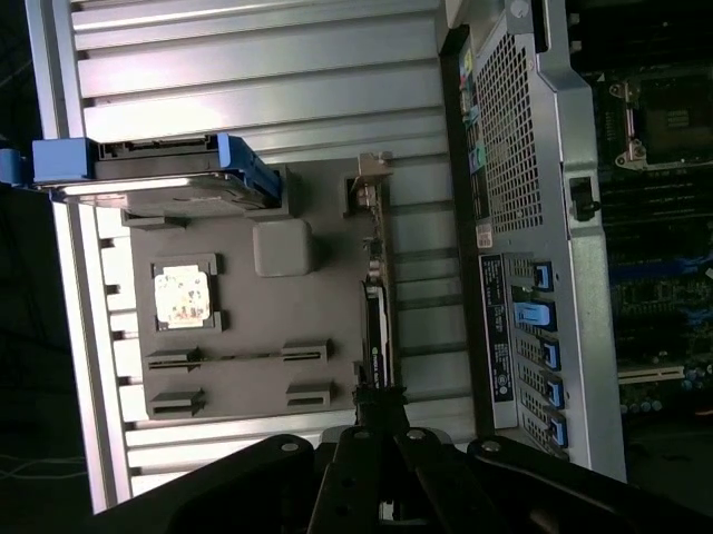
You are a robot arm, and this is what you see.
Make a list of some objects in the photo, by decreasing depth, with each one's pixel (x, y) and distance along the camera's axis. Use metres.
square CPU chip: [184, 287], 0.350 m
computer motherboard: [652, 87], 0.339 m
gray rounded square block: [281, 247], 0.223 m
silver computer case: [537, 127], 0.216 m

